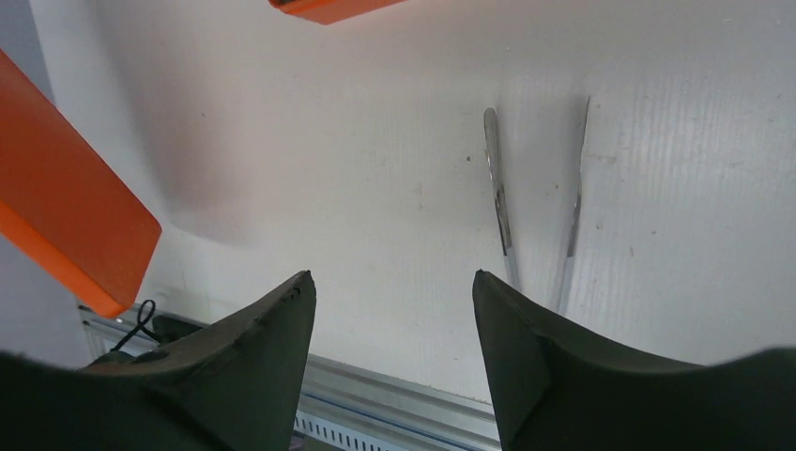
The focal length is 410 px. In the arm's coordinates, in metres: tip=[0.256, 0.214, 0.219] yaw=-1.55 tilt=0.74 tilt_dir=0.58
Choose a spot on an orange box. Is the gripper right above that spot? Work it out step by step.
Orange box: at (78, 223)
Where the gripper would land: (507, 188)
Error right in the picture ≈ -0.298 m
Error up in the picture ≈ -0.024 m
Picture right, in the arm's axes = (cos(yaw), sin(yaw)) = (cos(-1.55), sin(-1.55)) = (0.021, -1.000)
Picture up, in the arm's axes = (-sin(yaw), cos(yaw)) = (1.000, 0.021)
Move = error right * picture right + error up * picture up = -0.298 * (0.021, -1.000) + (-0.024) * (1.000, 0.021) = (-0.030, 0.297) m
Goal = tip + move = (0.256, 0.214) + (-0.030, 0.297) = (0.226, 0.511) m
Distance to move = sqrt((-0.030)^2 + 0.297^2) = 0.299 m
Lined up (within 0.02 m)? 0.299 >= 0.02, so no
